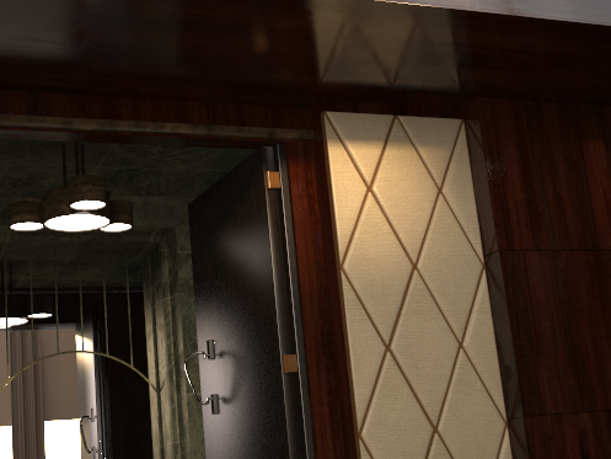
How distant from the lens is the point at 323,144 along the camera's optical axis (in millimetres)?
3999

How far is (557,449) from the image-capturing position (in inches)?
153

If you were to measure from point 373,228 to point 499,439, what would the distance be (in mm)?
883

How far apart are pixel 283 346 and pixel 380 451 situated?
0.50m

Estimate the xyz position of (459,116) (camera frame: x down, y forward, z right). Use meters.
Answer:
(-0.45, 4.27, 0.61)

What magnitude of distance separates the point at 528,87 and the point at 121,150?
174 cm

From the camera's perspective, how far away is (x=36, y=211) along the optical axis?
4.42 meters

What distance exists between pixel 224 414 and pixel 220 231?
72cm

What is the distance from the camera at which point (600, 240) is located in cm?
421

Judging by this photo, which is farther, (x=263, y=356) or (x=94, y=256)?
(x=94, y=256)

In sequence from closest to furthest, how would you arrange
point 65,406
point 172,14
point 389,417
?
point 172,14
point 389,417
point 65,406

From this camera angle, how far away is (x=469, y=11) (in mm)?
3431

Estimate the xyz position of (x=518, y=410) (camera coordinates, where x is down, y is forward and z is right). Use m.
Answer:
(0.65, 3.89, 0.76)

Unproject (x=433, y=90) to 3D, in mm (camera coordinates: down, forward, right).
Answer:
(-520, 4068, 479)

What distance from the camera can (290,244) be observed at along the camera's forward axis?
3.97 meters

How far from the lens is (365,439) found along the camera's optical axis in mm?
3709

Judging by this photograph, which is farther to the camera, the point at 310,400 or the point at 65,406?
the point at 65,406

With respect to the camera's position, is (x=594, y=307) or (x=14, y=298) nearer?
(x=594, y=307)

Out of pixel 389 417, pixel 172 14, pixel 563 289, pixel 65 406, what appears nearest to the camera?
pixel 172 14

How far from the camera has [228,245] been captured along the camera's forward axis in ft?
14.1

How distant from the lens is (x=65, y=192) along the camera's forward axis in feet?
14.2

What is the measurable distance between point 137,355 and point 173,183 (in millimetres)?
903

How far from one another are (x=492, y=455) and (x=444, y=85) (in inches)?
53.4
